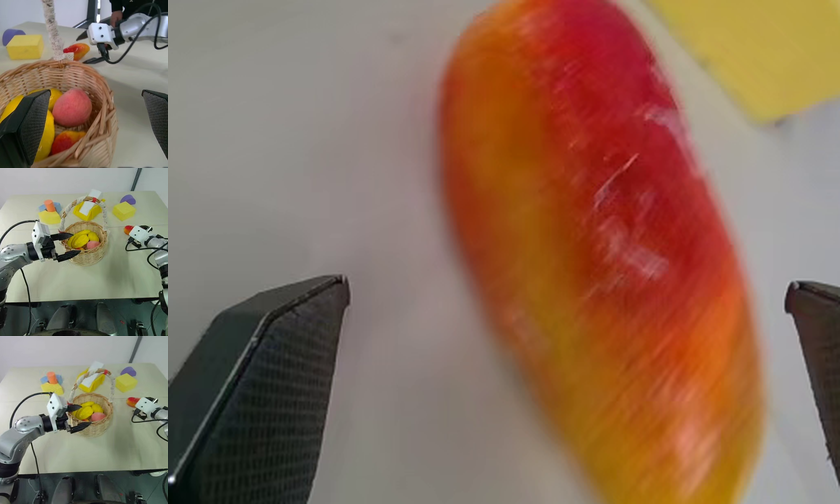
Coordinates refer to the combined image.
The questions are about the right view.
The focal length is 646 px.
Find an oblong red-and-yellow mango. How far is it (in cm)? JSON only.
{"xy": [619, 253], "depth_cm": 11.6}
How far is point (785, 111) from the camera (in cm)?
27.3
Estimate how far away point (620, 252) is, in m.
0.116
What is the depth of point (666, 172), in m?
0.123
